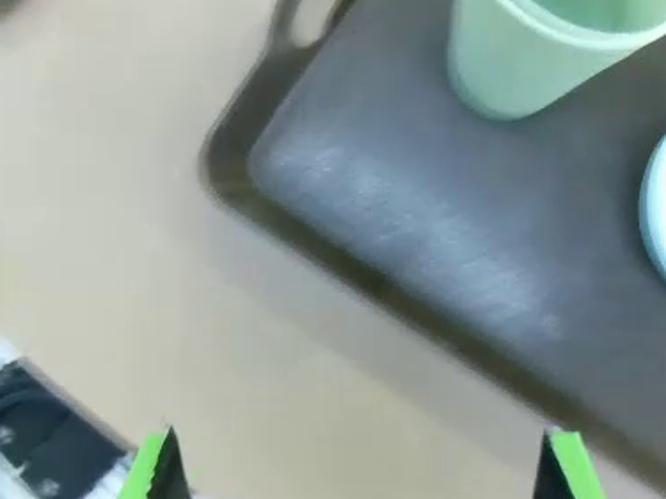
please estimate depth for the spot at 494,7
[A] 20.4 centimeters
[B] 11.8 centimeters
A
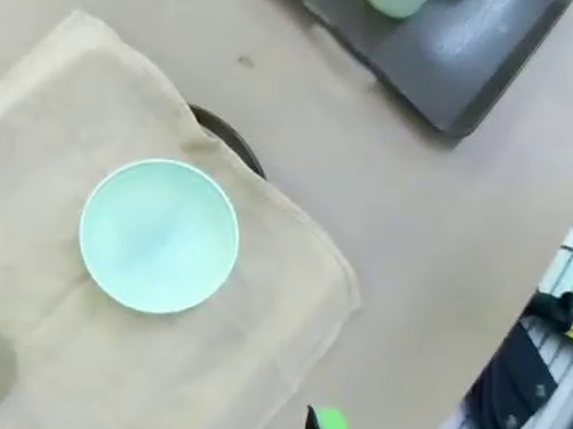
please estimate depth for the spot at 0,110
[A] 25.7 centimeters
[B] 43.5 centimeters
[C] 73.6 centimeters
B
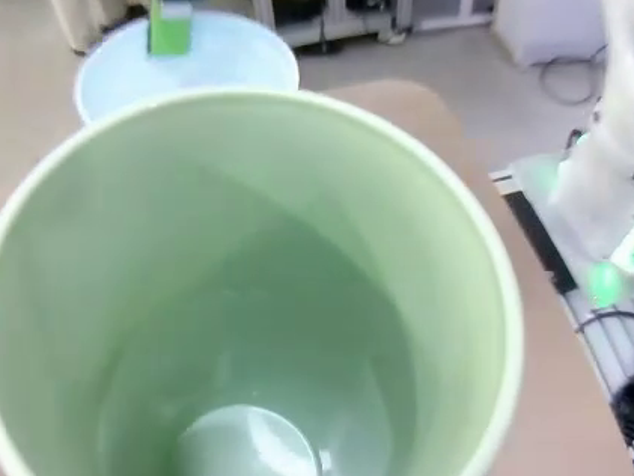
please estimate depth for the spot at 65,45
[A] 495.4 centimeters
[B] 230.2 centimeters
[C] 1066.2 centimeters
B
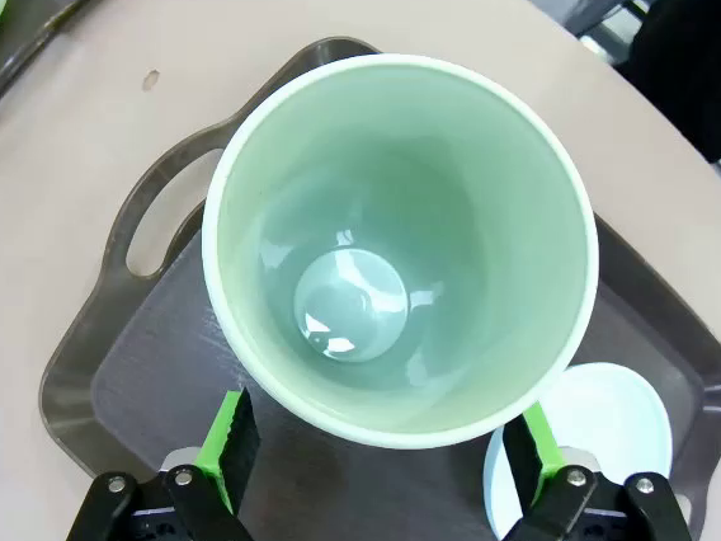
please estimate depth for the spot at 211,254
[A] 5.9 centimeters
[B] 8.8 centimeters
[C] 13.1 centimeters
B
